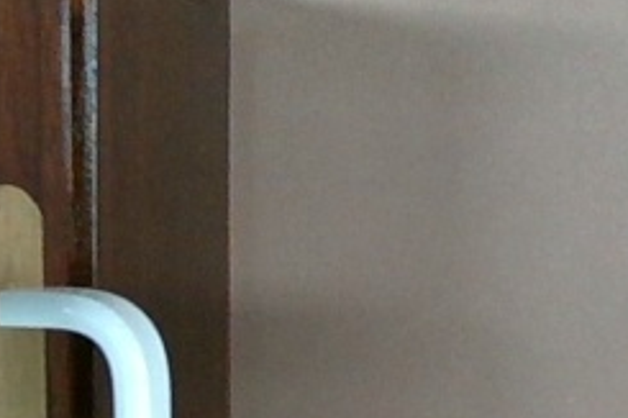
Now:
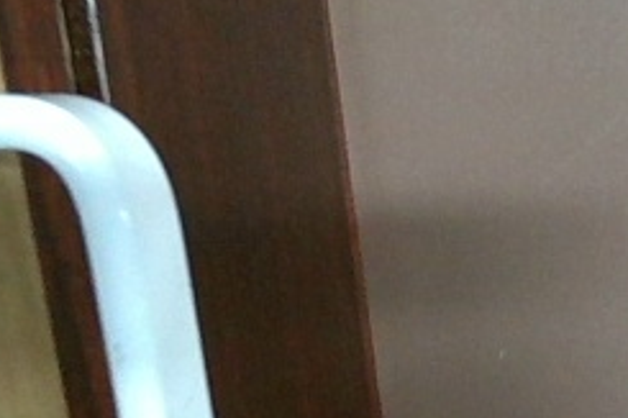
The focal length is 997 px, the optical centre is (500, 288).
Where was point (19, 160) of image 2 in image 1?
[45, 324]
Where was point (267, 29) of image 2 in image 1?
[190, 210]
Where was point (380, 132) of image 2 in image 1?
[260, 289]
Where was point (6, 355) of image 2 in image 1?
out of view
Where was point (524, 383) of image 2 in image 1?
out of view
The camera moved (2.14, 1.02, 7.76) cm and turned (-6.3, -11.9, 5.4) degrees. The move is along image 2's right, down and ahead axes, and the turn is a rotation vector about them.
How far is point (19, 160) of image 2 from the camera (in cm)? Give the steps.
Match in image 1: (45, 324)
Lens distortion: small
With the camera's turn undone = (45, 324) rotated by (6.3, 11.9, -5.4) degrees = (276, 246)
Parallax in x = 276 - 19 = 257 px
Pixels from centre = 276 - 500 = -224 px
Depth = (focal length * move right - pixels from centre * move ahead) / parallax = (997 * 2.14 - (-224) * 7.76) / 257 = (2133.58 - (-1738.24)) / 257 = 3871.82 / 257 = 15.1 cm
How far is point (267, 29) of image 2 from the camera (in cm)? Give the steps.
Match in image 1: (190, 210)
Lens distortion: small
With the camera's turn undone = (190, 210) rotated by (6.3, 11.9, -5.4) degrees = (393, 123)
Parallax in x = 393 - 267 = 126 px
Pixels from centre = 393 - 500 = -107 px
Depth = (focal length * move right - pixels from centre * move ahead) / parallax = (997 * 2.14 - (-107) * 7.76) / 126 = (2133.58 - (-830.32)) / 126 = 2963.9 / 126 = 23.5 cm
